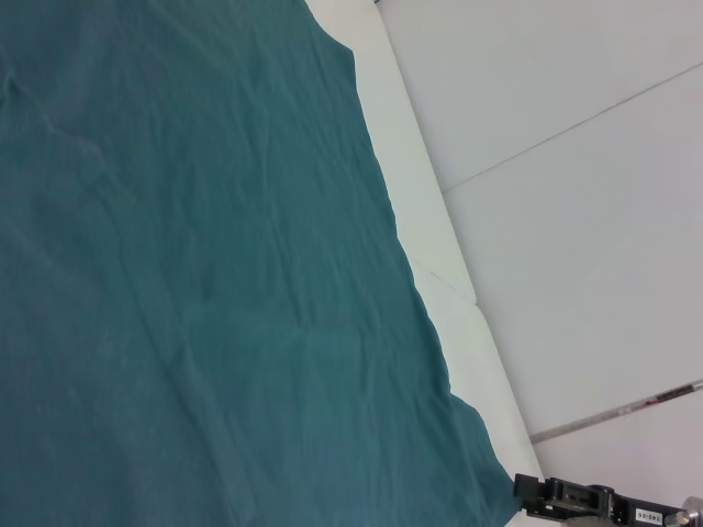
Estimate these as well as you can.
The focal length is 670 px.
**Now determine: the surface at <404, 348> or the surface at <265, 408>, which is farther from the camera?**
the surface at <404, 348>

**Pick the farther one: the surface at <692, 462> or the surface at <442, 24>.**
the surface at <442, 24>

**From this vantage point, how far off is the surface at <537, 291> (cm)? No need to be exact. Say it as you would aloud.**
eighty-nine centimetres

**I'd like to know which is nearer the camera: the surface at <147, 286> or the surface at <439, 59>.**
the surface at <147, 286>

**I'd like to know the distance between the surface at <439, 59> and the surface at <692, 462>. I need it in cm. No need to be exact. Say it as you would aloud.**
sixty-seven centimetres

